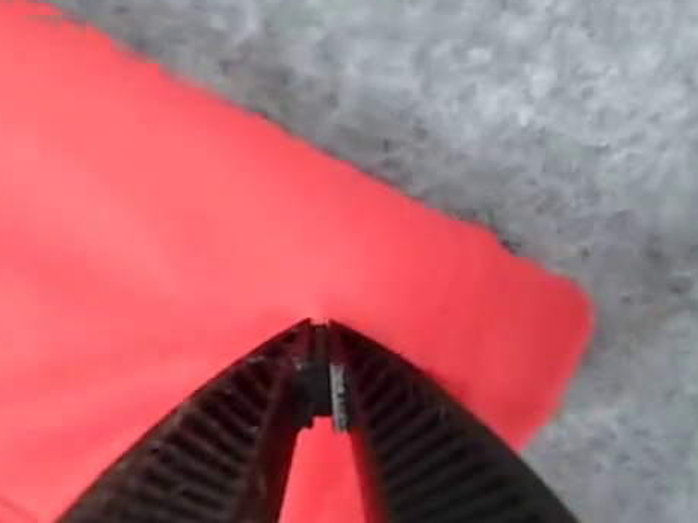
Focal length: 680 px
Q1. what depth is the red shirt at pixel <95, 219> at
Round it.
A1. 13cm

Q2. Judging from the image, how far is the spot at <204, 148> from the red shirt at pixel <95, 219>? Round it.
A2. 3cm

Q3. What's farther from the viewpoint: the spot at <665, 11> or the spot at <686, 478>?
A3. The spot at <686, 478>

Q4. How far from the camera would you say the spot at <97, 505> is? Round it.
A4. 9cm

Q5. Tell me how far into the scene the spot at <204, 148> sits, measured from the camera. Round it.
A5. 12cm

